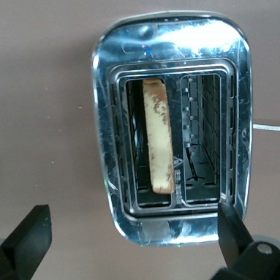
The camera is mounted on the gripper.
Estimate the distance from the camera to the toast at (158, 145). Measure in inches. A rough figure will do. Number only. 11
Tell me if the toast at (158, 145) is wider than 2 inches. No.
